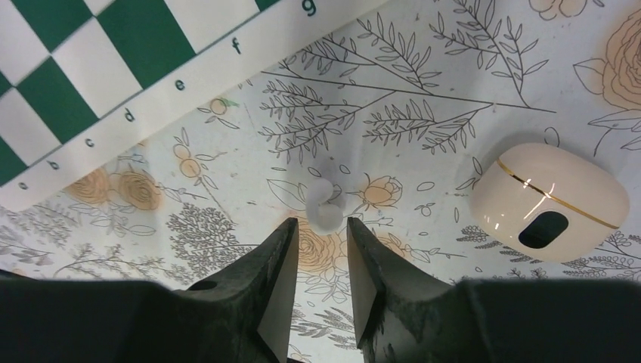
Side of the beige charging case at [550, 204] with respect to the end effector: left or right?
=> Should be right.
